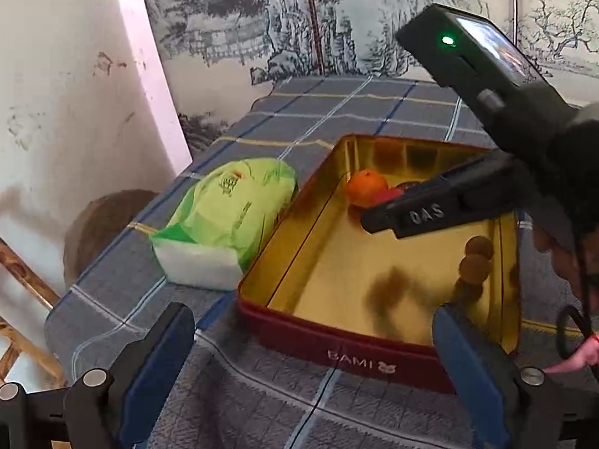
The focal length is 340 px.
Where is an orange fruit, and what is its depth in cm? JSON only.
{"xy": [363, 184], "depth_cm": 31.9}
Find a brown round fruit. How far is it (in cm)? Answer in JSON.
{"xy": [476, 246], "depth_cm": 25.0}
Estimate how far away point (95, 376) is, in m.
0.07
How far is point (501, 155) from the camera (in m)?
0.13
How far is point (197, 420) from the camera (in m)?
0.16
